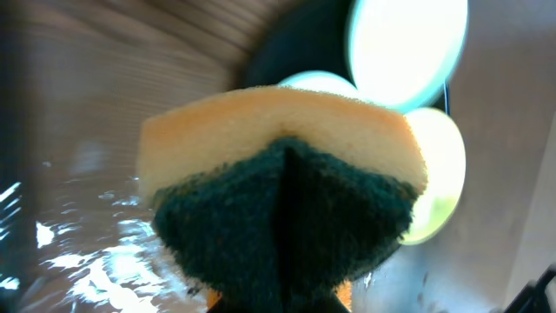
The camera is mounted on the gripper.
**Question:** Which one is closer to the lens, the spot at pixel column 286, row 16 or the spot at pixel column 446, row 283, in this image?
**Answer:** The spot at pixel column 286, row 16

**Question:** How much further from the lens than the spot at pixel column 404, row 55 is the spot at pixel column 435, row 297?
**Answer:** About 224 mm

**Question:** How far does the camera sit from the spot at pixel column 299, row 14?
**Answer:** About 273 mm

**Question:** For this image, determine the depth of the spot at pixel column 119, row 40.
**Answer:** About 207 mm

**Question:** Distance of the spot at pixel column 532, row 262 from the lens?
**Answer:** About 853 mm

